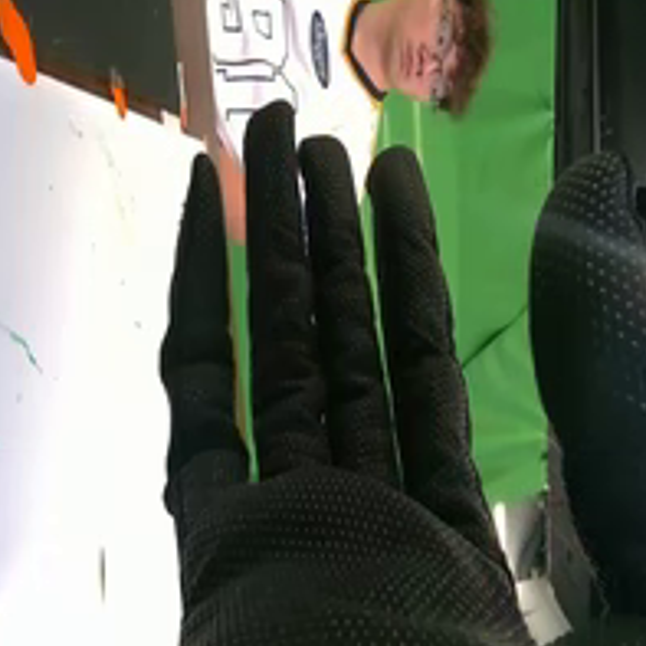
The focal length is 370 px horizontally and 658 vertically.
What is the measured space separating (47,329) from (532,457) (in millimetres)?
1820

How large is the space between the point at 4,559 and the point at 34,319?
5.8 centimetres

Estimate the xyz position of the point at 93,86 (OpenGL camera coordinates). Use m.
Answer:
(-0.140, 0.081, -0.226)

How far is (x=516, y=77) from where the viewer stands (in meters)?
1.450

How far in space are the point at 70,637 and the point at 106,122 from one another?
167 millimetres

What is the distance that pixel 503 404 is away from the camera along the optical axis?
1.557m

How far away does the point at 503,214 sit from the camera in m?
1.486

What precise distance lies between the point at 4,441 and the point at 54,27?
0.407 ft

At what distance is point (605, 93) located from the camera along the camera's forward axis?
2.665m

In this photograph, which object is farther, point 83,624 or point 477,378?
point 477,378

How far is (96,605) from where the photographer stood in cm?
19.6

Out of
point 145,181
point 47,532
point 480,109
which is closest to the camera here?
point 47,532

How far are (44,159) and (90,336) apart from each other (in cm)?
5.6

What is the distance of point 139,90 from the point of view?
28.1cm

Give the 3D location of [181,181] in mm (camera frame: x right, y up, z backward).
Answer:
(-134, 76, -354)

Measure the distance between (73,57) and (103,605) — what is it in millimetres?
172

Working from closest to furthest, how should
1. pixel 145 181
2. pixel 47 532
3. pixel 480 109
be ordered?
pixel 47 532
pixel 145 181
pixel 480 109

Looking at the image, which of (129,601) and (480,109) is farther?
(480,109)

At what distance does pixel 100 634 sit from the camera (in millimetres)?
198

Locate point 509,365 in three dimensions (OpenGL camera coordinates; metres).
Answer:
(0.790, -0.102, -1.548)

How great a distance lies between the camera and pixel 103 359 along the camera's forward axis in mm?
217

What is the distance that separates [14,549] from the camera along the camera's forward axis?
0.497 feet
